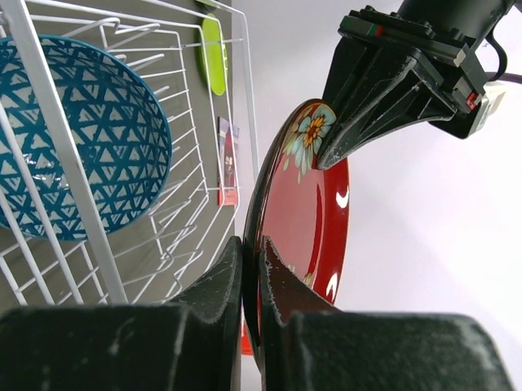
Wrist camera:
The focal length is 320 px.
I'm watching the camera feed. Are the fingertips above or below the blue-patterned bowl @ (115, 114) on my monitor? The fingertips appear below the blue-patterned bowl @ (115, 114) in the 2D image.
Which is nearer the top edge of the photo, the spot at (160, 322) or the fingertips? The fingertips are closer to the top edge than the spot at (160, 322).
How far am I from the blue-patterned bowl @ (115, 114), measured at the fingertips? 14.3 centimetres in a straight line.
